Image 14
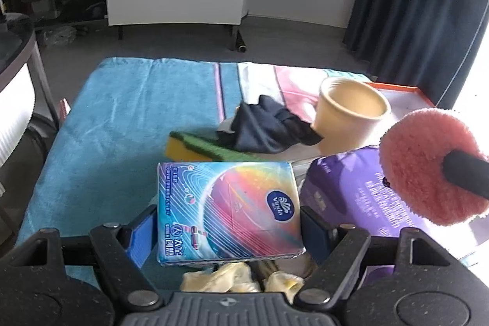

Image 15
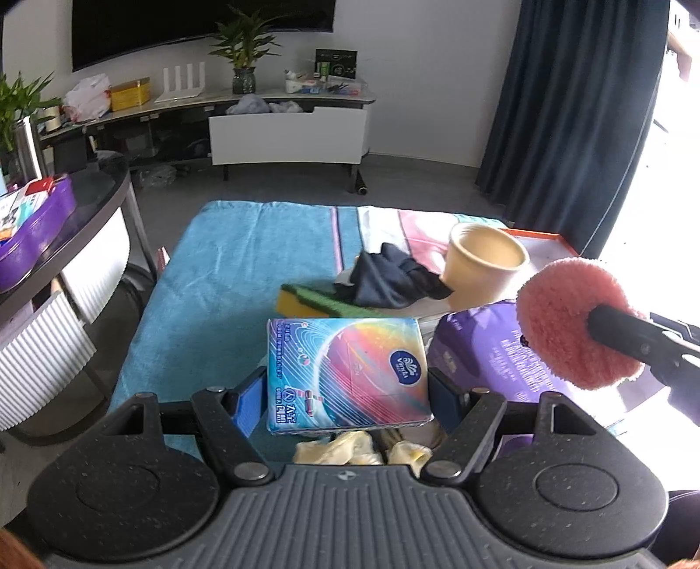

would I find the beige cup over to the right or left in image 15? right
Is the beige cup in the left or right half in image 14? right
